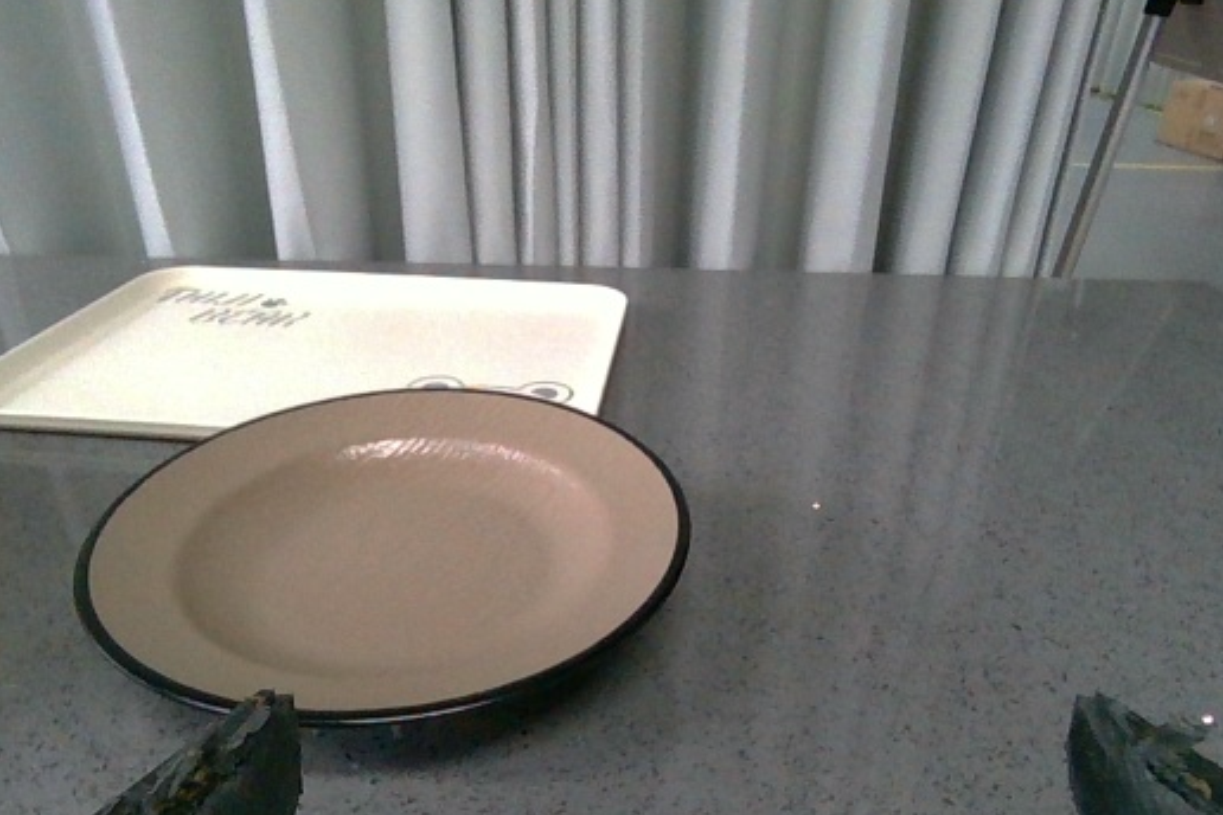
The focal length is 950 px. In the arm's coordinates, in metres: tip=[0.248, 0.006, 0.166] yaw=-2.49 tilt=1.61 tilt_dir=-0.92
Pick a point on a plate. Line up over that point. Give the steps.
Plate: pixel (389, 553)
Going straight down, the gripper lands: below the picture
Error right in the picture ≈ -0.095 m
Error up in the picture ≈ 0.260 m
Picture right, in the arm's axes = (cos(yaw), sin(yaw)) = (cos(-2.49), sin(-2.49)) = (-0.795, -0.606)
Picture up, in the arm's axes = (-sin(yaw), cos(yaw)) = (0.606, -0.795)
Move = error right * picture right + error up * picture up = -0.095 * (-0.795, -0.606) + 0.260 * (0.606, -0.795) = (0.233, -0.149) m
Target = tip + move = (0.248, 0.006) + (0.233, -0.149) = (0.481, -0.143) m
Distance to move = sqrt(0.233^2 + (-0.149)^2) = 0.277 m
Lined up before the move (within 0.02 m)? 0.277 >= 0.02, so no
